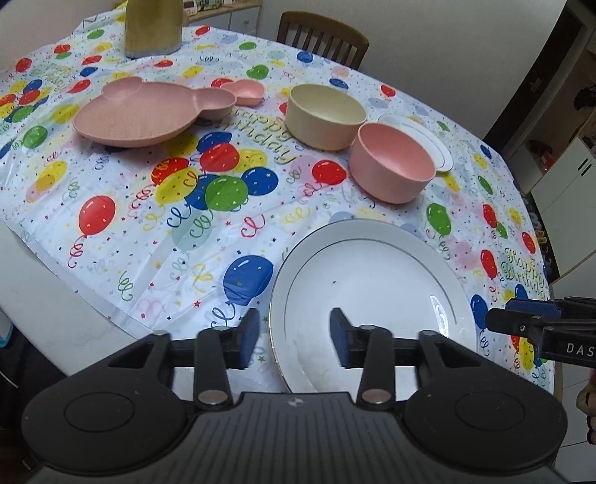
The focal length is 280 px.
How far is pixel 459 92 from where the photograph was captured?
0.998 meters

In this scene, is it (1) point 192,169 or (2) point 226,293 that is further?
(1) point 192,169

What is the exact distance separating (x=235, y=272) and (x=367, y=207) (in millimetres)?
174

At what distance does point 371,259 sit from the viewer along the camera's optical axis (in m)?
0.260

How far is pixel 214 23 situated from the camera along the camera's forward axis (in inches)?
28.02

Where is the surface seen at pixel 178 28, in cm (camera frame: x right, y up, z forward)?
(-25.8, 48.7, 43.5)

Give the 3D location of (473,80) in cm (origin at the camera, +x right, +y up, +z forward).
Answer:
(82.6, 77.7, 91.6)

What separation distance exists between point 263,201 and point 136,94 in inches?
11.07

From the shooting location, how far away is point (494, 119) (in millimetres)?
1016

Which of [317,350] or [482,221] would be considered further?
[482,221]

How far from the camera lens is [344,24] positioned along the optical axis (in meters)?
0.881

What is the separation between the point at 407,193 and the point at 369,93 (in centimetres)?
34.4

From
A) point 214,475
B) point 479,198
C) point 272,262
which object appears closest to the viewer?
point 214,475

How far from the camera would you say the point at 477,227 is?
0.359 meters

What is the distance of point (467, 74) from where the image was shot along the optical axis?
2.975ft

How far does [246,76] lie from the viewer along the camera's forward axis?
432 millimetres

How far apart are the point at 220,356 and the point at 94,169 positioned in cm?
28.3

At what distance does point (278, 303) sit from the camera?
0.202m

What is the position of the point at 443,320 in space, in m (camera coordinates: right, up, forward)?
(0.149, -0.072, 0.243)

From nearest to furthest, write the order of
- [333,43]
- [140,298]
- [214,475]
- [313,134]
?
[214,475] → [140,298] → [313,134] → [333,43]

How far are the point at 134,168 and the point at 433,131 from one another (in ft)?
1.826

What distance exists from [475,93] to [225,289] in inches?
55.21

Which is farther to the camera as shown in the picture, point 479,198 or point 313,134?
point 479,198
